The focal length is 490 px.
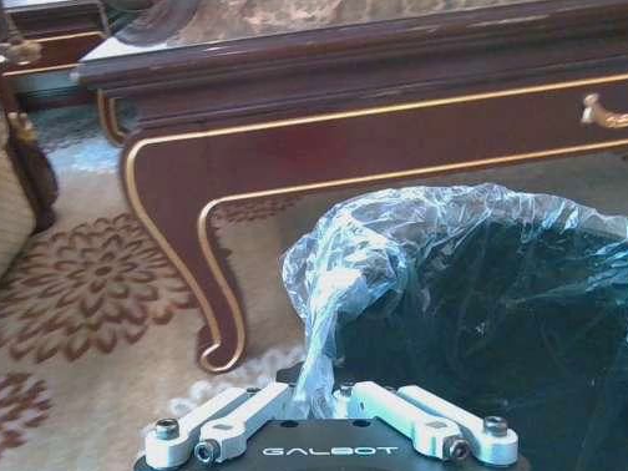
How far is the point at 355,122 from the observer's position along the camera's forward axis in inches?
24.24

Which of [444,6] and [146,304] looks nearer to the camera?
[444,6]

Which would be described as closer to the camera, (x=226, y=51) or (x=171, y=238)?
(x=226, y=51)

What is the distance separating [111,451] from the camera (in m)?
0.671

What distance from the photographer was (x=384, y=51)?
22.16 inches

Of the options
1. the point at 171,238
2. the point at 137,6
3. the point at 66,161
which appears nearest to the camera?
the point at 171,238

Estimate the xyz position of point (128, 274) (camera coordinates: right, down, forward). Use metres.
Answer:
(-0.410, 0.087, 1.059)

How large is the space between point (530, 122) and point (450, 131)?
0.107 meters

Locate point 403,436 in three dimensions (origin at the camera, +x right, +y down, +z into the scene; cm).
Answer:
(3.0, 6.7, 16.1)

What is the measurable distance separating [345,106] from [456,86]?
13.8 cm

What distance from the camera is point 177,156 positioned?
0.601 metres

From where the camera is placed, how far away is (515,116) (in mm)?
646

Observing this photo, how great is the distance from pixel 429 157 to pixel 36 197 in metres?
1.017

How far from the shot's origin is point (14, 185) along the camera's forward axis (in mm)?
1115

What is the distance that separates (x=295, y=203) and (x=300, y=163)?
0.665 meters

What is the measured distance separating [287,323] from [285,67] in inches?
19.02

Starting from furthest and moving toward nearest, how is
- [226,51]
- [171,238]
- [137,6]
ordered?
[137,6] > [171,238] > [226,51]

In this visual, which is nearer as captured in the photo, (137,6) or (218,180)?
(218,180)

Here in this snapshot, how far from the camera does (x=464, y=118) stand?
0.636 m

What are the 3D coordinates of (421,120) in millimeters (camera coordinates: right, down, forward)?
(134, -143, 628)

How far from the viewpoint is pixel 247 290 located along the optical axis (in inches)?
38.79

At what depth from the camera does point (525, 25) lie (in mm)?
569

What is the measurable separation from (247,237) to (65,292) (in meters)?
0.420
